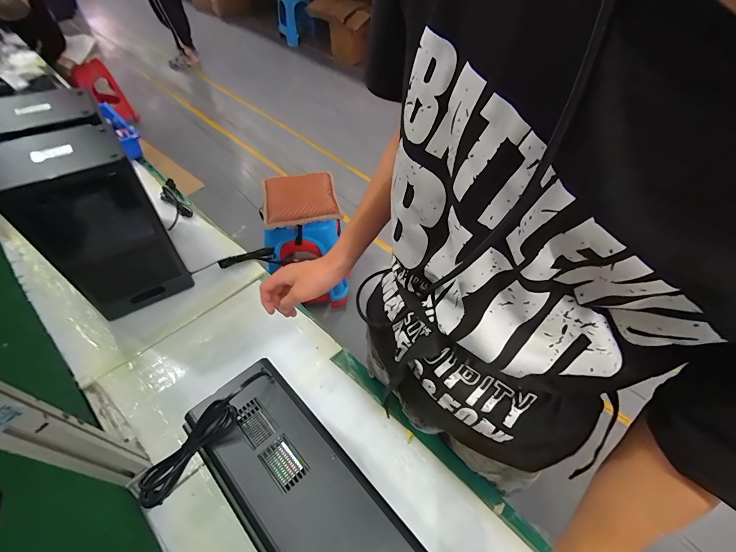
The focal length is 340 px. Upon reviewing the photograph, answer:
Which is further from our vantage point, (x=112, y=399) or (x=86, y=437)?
(x=112, y=399)

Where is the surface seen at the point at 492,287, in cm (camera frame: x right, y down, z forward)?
(10.3, 1.0, 28.5)

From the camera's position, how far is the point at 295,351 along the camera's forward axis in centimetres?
73.6

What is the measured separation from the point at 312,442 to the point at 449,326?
26.4cm

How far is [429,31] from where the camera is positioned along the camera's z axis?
0.733ft

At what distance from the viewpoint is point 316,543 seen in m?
0.395

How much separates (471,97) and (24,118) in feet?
2.681

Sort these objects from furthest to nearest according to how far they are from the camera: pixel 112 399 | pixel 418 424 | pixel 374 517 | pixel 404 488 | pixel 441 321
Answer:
pixel 112 399, pixel 404 488, pixel 418 424, pixel 374 517, pixel 441 321

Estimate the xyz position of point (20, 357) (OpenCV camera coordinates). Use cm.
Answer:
(-76.6, 18.0, 75.8)

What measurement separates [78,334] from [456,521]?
0.841 m

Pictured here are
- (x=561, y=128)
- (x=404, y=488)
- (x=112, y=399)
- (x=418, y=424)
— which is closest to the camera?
(x=561, y=128)

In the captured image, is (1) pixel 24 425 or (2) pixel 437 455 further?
(2) pixel 437 455

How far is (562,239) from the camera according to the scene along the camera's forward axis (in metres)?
0.210

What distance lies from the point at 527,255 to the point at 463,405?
22.2cm

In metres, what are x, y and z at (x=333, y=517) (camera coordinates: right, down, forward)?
(-0.041, 0.291, 0.414)

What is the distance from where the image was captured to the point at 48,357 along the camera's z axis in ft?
2.606

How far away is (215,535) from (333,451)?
0.879ft

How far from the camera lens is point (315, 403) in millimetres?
672

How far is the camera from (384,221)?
0.513 m

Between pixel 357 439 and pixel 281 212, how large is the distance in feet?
2.991

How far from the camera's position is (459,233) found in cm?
26.4

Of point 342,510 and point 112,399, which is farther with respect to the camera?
point 112,399

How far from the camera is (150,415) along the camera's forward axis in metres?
0.648
